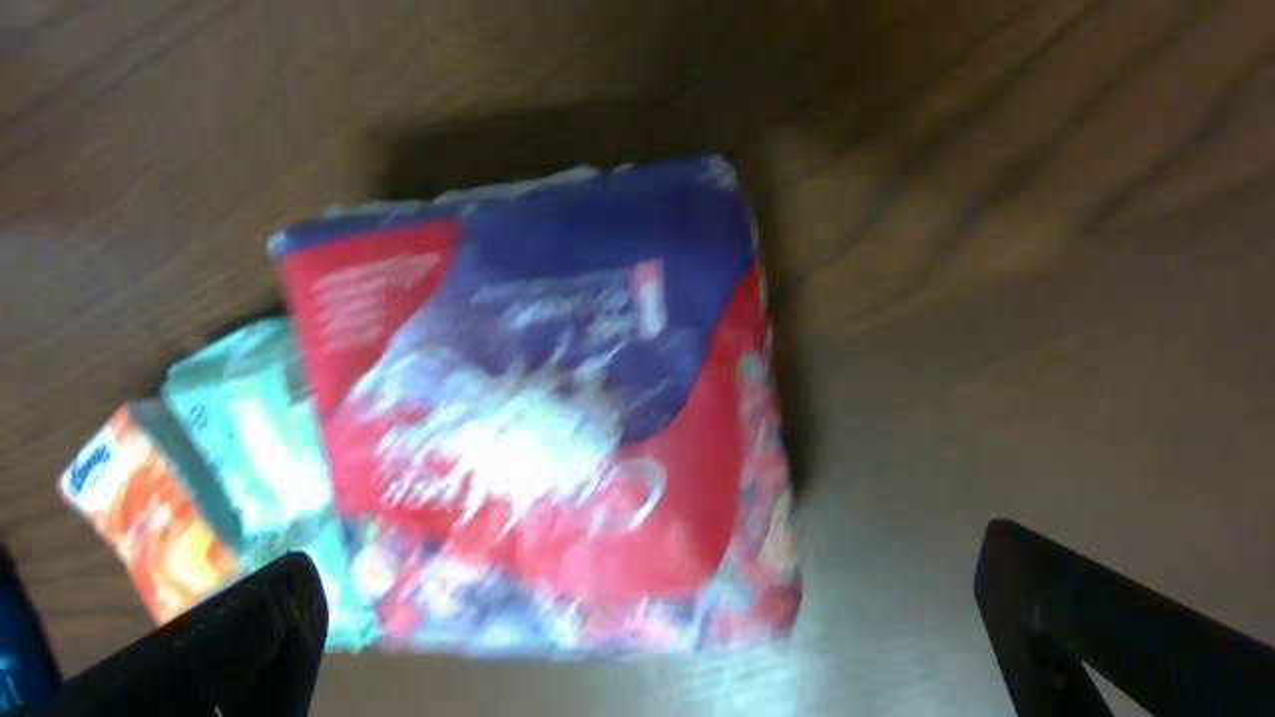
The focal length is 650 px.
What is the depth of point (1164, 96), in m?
0.166
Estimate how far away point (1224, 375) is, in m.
0.170
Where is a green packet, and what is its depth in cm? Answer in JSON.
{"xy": [236, 397], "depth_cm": 21.8}
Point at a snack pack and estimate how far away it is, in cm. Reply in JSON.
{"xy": [528, 315], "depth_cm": 15.4}
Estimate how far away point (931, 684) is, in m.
0.201
